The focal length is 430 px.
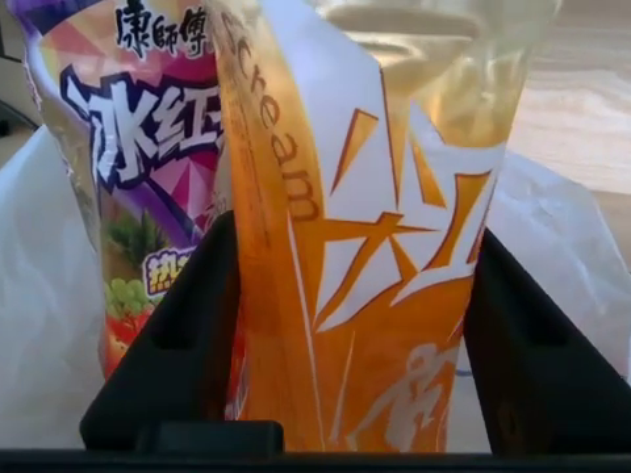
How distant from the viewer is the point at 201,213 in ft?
0.44

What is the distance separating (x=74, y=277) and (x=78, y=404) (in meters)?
0.05

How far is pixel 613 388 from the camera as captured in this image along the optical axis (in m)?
0.07

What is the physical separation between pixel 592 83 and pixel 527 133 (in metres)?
0.06

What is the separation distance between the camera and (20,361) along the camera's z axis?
0.14 meters

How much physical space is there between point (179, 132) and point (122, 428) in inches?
3.13

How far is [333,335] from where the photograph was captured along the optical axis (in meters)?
0.09

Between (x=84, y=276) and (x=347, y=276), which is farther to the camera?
(x=84, y=276)

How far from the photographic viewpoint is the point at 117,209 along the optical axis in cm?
12.5

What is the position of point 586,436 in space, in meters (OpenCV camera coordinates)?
(0.040, 0.029, 0.063)

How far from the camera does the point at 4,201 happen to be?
136mm

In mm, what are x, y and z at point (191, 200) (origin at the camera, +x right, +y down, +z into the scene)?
(-37, -11, 130)

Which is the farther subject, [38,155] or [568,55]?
[568,55]

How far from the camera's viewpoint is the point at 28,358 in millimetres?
147

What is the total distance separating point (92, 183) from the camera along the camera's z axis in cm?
12.2

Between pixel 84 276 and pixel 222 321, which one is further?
pixel 84 276

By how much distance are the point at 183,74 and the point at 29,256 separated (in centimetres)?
8.6

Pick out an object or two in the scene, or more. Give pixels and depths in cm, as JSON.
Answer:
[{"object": "label", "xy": [381, 263], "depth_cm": 8.3}]
